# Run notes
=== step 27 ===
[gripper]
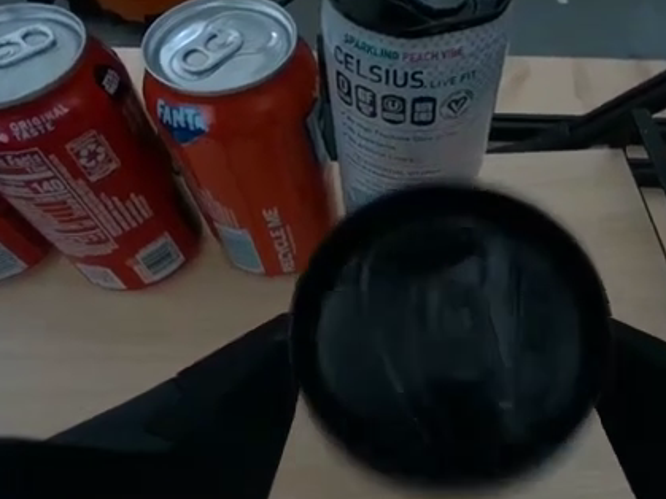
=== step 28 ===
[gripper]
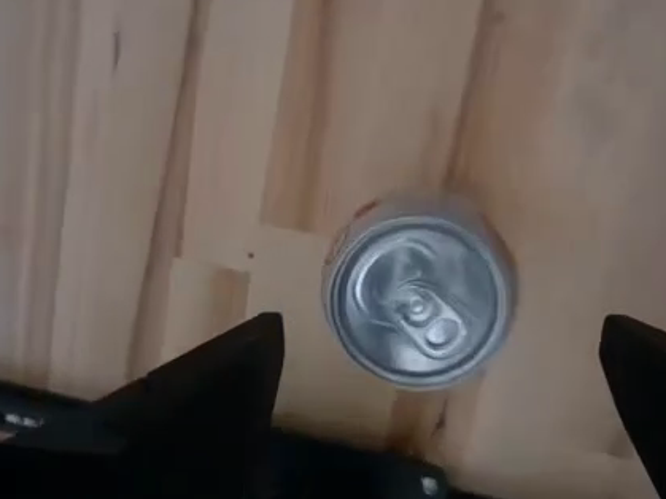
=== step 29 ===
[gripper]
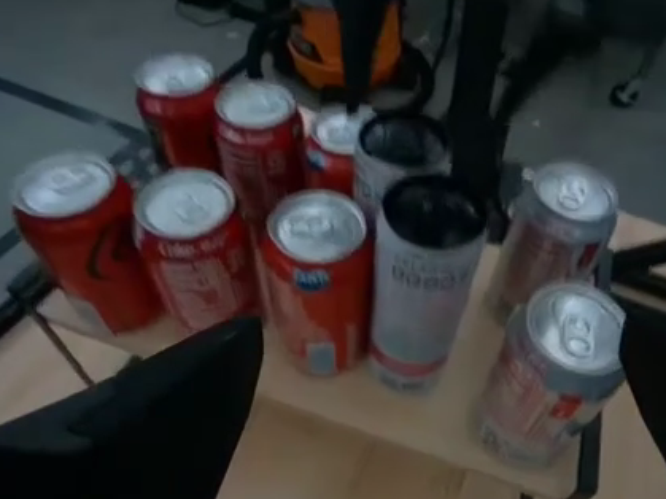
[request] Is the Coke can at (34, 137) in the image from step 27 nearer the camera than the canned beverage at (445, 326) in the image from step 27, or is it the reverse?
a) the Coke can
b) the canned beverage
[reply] b
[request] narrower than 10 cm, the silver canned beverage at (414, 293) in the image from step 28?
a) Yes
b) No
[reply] a
